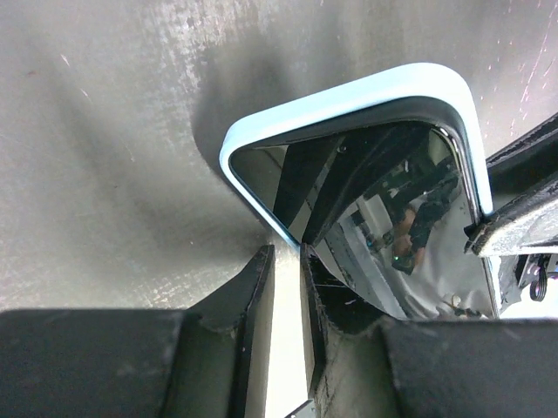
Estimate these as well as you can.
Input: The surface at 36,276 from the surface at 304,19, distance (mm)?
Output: approx. 118 millimeters
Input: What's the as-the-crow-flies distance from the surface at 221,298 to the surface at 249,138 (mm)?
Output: approx. 50 millimeters
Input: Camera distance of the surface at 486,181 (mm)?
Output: approx. 107 millimeters
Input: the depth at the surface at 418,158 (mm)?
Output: approx. 109 millimeters
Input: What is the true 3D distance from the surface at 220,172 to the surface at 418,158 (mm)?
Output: approx. 67 millimeters
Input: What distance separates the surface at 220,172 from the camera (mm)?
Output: approx. 121 millimeters
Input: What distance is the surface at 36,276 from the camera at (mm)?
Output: approx. 102 millimeters
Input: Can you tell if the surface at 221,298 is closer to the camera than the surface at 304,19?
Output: yes
